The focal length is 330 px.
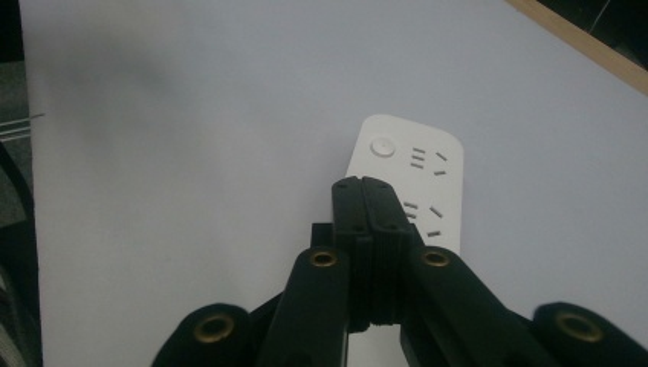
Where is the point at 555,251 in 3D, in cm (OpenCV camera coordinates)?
(15.1, 4.5, 21.5)

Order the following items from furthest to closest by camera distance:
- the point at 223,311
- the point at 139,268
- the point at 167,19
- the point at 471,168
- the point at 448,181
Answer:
1. the point at 167,19
2. the point at 471,168
3. the point at 448,181
4. the point at 139,268
5. the point at 223,311

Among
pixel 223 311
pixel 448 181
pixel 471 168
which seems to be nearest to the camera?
pixel 223 311

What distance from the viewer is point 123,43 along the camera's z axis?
0.282 meters

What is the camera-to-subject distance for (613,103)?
32.6cm

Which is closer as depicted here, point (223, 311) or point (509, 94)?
point (223, 311)

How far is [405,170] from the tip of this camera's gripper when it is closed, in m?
0.094

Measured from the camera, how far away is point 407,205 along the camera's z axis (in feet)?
0.599

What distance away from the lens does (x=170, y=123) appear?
0.237 metres

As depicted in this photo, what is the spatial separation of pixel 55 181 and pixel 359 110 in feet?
0.697

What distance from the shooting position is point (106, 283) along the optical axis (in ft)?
0.553

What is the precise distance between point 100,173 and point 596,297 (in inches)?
12.36

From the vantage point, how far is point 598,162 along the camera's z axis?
0.890 ft

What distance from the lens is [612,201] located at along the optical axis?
0.815 feet

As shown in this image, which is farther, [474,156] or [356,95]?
[356,95]

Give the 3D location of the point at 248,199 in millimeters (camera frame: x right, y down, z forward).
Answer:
(-47, 10, 209)

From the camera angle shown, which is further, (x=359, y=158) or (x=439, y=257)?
(x=359, y=158)

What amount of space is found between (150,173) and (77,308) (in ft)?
0.276

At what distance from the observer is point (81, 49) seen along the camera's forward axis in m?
0.270

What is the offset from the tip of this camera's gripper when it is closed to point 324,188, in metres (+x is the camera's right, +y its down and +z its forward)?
(-0.008, -0.003, 0.109)

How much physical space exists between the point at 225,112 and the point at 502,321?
0.774ft

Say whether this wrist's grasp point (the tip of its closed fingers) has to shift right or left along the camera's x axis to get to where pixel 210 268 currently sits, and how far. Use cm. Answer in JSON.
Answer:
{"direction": "left", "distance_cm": 7.0}

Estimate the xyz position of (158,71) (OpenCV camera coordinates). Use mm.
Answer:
(-134, -91, 267)

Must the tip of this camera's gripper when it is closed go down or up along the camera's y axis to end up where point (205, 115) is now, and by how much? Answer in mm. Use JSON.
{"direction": "up", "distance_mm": 57}

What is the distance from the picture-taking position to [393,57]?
32.3cm

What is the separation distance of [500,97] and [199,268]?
0.963ft
